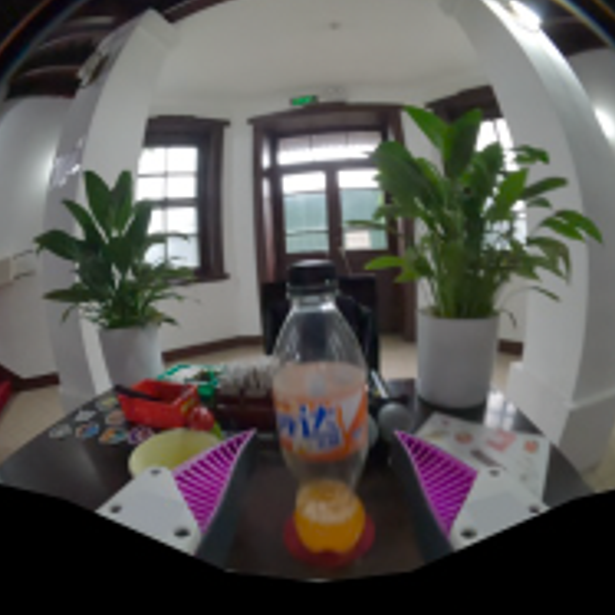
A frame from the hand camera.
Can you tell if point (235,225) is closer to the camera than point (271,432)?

no

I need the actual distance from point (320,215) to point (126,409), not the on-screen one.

roughly 11.3 feet

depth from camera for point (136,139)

roughly 4.1 feet

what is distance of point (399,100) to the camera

roughly 9.0 feet

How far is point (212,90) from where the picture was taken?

roughly 8.5 feet

